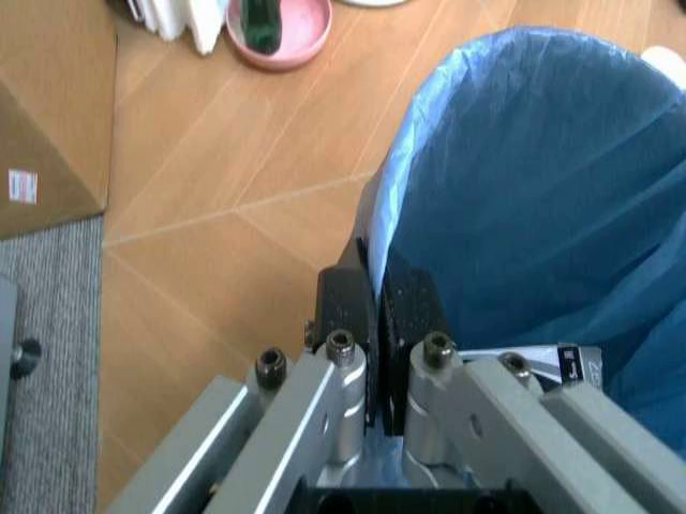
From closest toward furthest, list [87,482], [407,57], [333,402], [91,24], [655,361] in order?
1. [333,402]
2. [655,361]
3. [87,482]
4. [91,24]
5. [407,57]

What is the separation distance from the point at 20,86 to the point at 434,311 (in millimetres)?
500

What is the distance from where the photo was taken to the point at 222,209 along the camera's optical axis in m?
0.55

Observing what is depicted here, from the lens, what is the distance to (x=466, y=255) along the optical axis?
245 millimetres

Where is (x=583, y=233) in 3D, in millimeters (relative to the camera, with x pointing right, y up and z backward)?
(154, 11, -215)

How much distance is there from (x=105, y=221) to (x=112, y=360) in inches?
6.72

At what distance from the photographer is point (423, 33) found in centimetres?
73.1

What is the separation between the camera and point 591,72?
0.549 feet

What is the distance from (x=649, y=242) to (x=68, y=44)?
663mm

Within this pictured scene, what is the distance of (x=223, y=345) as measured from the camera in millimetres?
476

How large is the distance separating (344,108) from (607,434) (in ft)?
2.05

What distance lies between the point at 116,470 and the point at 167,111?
0.44 metres

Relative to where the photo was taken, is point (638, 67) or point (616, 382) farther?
point (616, 382)

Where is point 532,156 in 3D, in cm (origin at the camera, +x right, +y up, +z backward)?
(11.1, 4.3, -19.7)

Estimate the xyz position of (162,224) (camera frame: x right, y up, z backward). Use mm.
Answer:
(-272, 38, -534)

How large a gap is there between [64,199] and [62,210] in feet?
0.06

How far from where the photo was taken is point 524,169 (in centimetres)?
20.2

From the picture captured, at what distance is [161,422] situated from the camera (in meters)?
0.44

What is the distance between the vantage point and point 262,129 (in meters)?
0.61

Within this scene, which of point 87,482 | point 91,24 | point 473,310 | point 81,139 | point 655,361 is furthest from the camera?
point 91,24

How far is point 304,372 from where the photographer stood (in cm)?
7.9

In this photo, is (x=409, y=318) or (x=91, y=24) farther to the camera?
(x=91, y=24)

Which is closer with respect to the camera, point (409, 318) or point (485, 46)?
point (409, 318)
